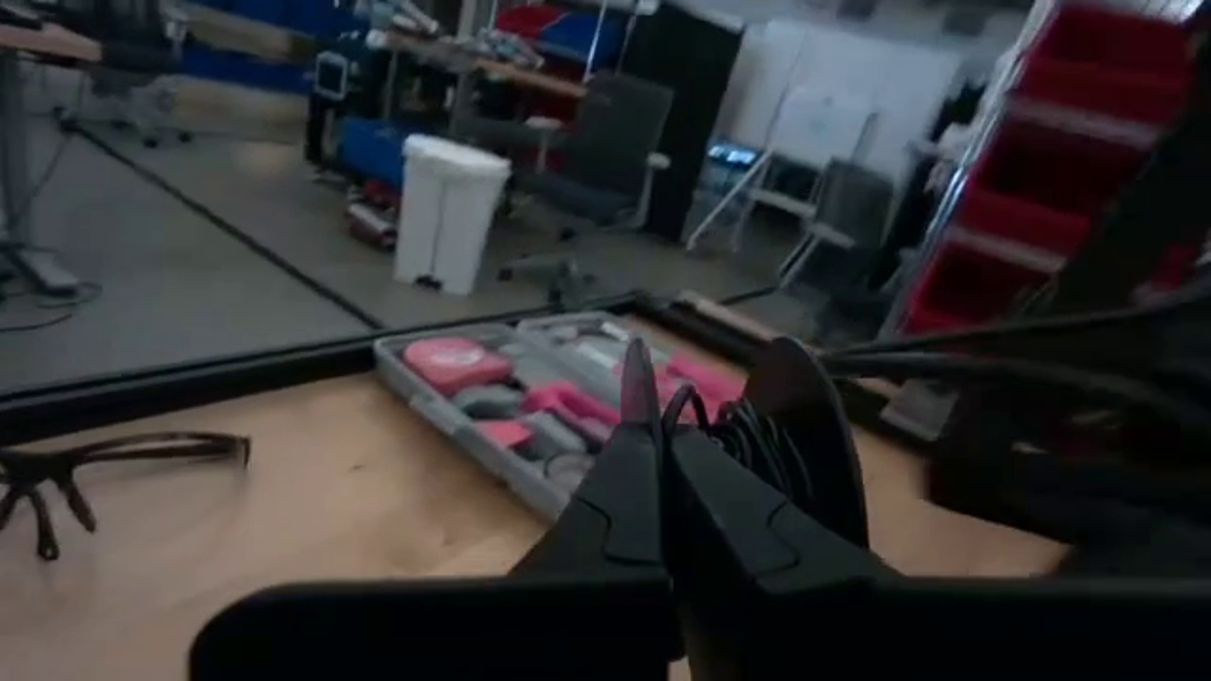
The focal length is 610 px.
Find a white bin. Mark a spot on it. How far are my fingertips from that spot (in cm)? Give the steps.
Where the fingertips would meet: at (666, 452), depth ≈ 11.0 cm
White bin: at (456, 176), depth ≈ 250.8 cm
Forward = object depth − fingertip depth = 250.8 − 11.0 = 239.8 cm
Right of the fingertips ≈ -63.5 cm
Down from the fingertips ≈ -71.1 cm
Straight-line distance = √(forward² + right² + down²) = √(239.8² + (-63.5)² + (-71.1)²) = 258.1 cm
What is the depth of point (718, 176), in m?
4.664
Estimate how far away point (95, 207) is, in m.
2.523
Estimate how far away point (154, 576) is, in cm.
23.3
